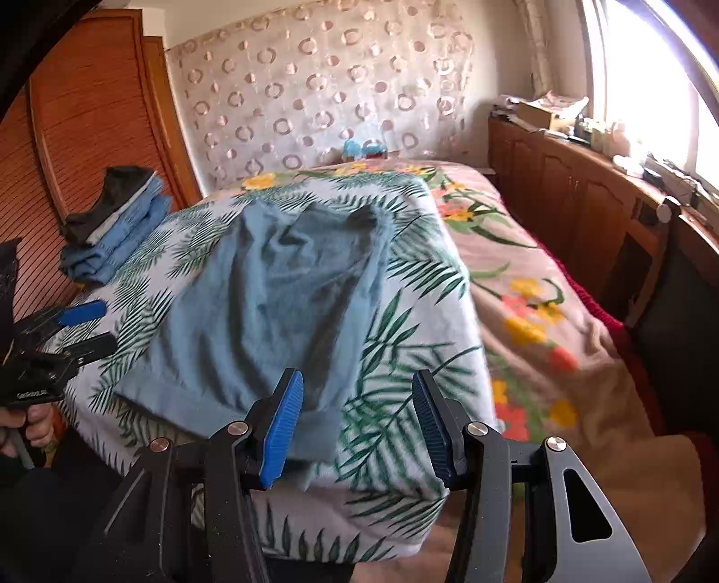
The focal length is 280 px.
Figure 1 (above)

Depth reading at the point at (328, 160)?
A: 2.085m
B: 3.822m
A
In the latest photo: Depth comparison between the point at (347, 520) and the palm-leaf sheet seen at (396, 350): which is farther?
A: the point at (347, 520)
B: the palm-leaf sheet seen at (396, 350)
B
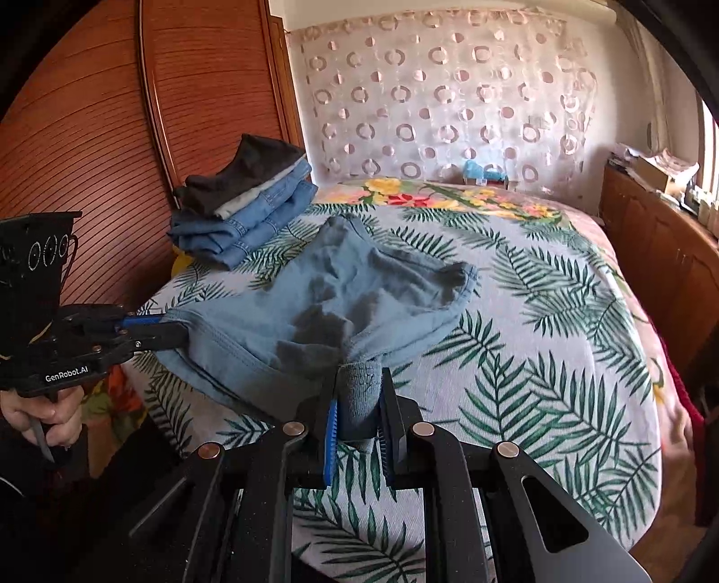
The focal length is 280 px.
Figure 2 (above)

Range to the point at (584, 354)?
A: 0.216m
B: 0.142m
A
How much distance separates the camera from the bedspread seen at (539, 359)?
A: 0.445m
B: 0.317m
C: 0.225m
C
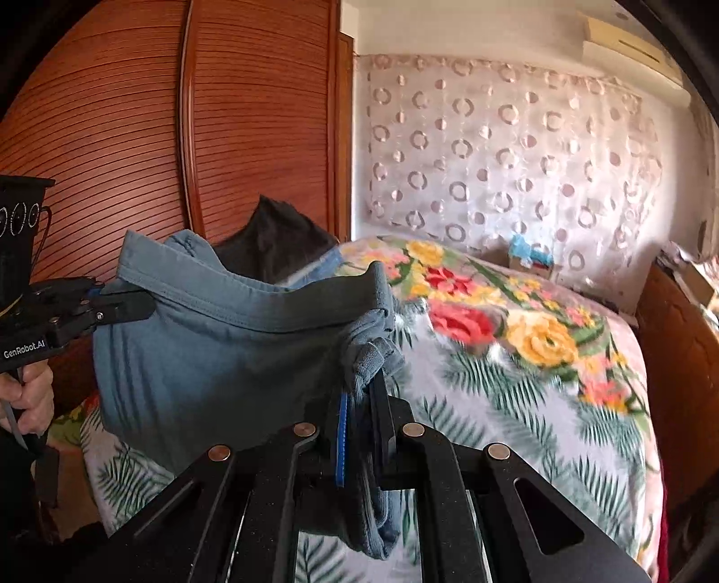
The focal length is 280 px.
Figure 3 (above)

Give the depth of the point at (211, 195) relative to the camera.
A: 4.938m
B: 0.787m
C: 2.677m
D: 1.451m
B
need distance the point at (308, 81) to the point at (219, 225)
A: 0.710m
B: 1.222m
A
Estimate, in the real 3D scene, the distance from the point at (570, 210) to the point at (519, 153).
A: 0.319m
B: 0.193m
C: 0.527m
C
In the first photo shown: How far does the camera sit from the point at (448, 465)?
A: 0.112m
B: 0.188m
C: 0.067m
C
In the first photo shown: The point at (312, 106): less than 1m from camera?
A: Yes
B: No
B
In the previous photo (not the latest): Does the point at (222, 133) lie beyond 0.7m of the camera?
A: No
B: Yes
B
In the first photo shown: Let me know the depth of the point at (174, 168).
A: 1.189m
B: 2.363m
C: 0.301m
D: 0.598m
A
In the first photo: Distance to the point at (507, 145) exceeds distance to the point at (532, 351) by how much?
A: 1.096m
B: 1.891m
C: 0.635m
A
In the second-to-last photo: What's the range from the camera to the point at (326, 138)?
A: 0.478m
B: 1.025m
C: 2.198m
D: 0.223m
C
